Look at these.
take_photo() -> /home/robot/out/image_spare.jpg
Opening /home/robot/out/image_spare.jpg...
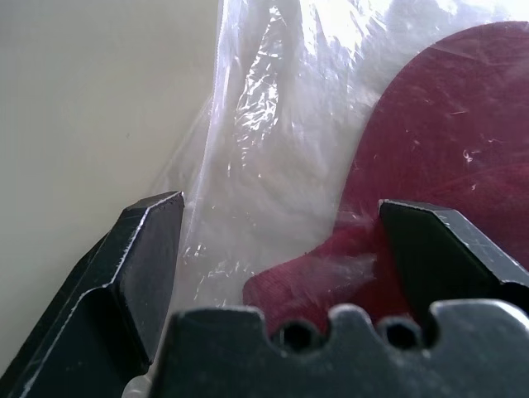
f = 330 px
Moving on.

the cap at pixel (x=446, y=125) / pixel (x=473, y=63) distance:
2.5 centimetres.
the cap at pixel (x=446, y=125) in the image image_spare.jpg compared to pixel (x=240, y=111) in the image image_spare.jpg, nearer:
The cap at pixel (x=446, y=125) in the image image_spare.jpg.
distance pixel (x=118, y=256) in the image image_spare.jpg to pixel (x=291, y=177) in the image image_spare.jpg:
6.7 centimetres.
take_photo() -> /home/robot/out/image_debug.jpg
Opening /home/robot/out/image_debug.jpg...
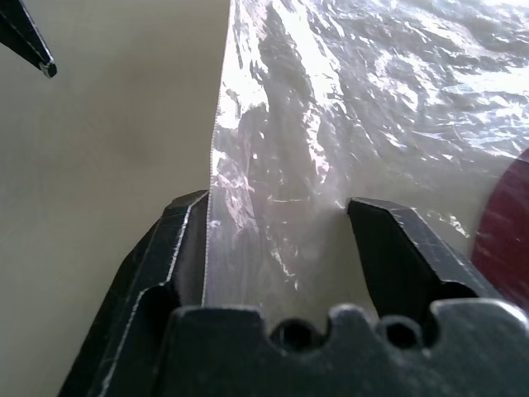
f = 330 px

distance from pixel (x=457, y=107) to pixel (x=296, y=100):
5.8 centimetres.
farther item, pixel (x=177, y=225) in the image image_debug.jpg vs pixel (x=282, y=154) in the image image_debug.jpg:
Pixel (x=282, y=154) in the image image_debug.jpg.
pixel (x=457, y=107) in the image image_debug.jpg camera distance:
11.6 centimetres.
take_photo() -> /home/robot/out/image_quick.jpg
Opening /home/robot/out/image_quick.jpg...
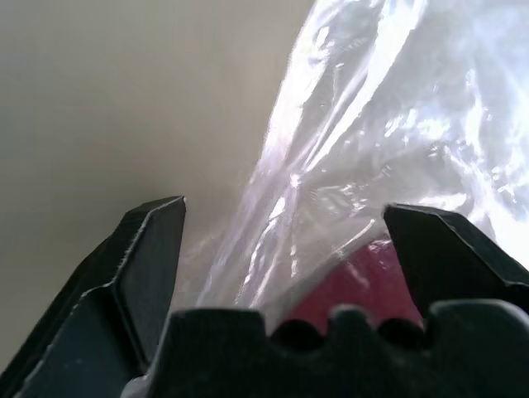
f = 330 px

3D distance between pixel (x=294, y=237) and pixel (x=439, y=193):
6.9 centimetres.
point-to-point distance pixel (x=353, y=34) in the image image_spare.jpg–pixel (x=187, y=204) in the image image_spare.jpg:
9.9 centimetres.
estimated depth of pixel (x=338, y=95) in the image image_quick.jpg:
13.2 centimetres.
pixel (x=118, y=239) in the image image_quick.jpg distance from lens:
6.8 centimetres.
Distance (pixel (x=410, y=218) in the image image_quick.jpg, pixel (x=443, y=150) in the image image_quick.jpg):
8.0 centimetres.
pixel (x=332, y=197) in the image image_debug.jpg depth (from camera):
10.5 centimetres.
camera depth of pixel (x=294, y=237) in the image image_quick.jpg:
12.2 centimetres.
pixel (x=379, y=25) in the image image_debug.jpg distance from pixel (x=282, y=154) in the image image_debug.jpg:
7.0 centimetres.
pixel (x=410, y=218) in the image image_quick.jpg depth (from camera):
8.6 centimetres.
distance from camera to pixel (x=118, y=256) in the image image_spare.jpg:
6.2 centimetres.
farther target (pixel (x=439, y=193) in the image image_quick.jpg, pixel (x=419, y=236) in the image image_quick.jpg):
Pixel (x=439, y=193) in the image image_quick.jpg.
